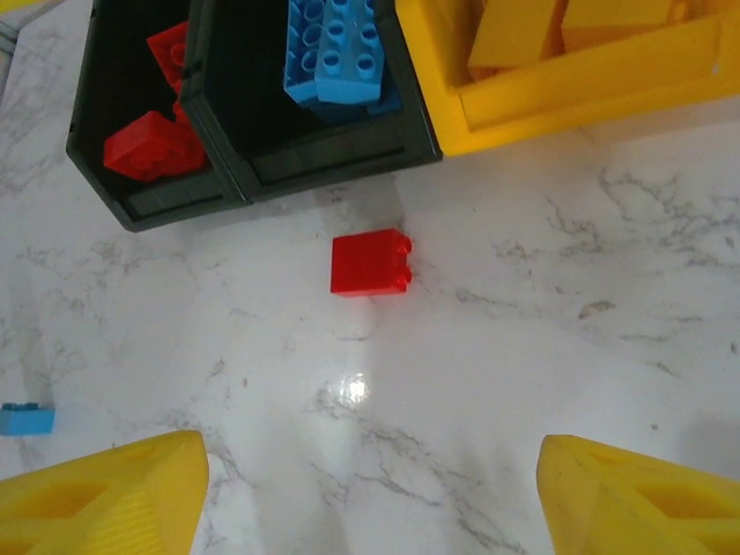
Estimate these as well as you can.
To extend this photo's scene beyond the gripper, continuing away from the small blue lego near [27, 419], should I add canvas on the left or right edge?
Answer:
right
If the items were numbered upward starting from the bottom of the picture, which of the small blue lego near [27, 419] or the loose red lego near [371, 264] gets the smaller number?
Answer:
the small blue lego
With image rows numbered from the top starting at zero, is the row number of the small blue lego near [27, 419] larger than that of the loose red lego near [371, 264]?
Answer:
yes
To switch this shot from landscape to portrait, suppose you rotate it a quarter turn to the right, clockwise. Would the loose red lego near [371, 264] then sit above or below the small blue lego near [27, 419]?
Answer:
below
